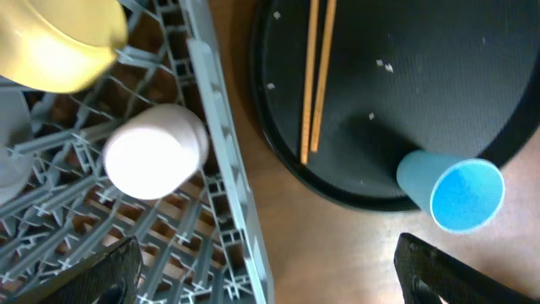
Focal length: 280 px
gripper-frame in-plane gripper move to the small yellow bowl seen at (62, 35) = 13.4cm left; 6.3cm up.
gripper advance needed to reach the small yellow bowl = 12.0cm.
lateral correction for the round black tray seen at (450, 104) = Right.
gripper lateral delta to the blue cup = 21.3cm right.
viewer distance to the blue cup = 31.8cm.
